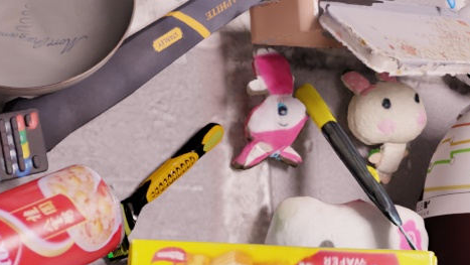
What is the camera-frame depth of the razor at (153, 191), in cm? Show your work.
Opposite edges: (217, 122), (105, 261)
True span parallel to the image plane ~ 13.6 cm
Span in pixels = sqrt((217 - 105)**2 + (261 - 122)**2) = 179 px
Focal length ~ 920 px
Distance from the camera = focal length * true span / span in pixels = 920 * 13.6 / 179 = 69.9 cm
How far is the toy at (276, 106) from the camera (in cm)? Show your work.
Opposite edges: (270, 48), (246, 169)
True span parallel to the image plane ~ 10.0 cm
Span in pixels = sqrt((270 - 246)**2 + (169 - 48)**2) = 123 px
Distance from the camera = focal length * true span / span in pixels = 920 * 10.0 / 123 = 74.8 cm
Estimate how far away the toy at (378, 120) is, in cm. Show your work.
Opposite edges: (384, 78), (384, 183)
True span parallel to the image plane ~ 9.5 cm
Span in pixels = 183 - 78 = 105 px
Distance from the camera = focal length * true span / span in pixels = 920 * 9.5 / 105 = 83.2 cm
